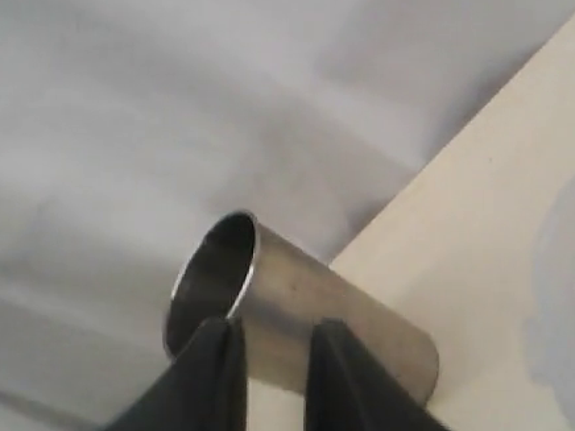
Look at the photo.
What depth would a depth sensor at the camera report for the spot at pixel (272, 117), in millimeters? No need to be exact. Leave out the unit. 468
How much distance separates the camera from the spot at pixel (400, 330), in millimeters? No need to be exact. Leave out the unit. 371
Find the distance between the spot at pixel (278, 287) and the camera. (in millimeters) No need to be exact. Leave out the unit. 320
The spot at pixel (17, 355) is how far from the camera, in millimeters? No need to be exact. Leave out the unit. 565
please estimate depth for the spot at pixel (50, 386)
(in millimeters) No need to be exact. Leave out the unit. 595
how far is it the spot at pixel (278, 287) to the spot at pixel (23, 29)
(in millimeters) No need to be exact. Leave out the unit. 238
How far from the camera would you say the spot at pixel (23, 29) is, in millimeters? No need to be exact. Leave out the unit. 408
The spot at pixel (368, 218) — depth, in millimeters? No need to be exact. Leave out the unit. 531
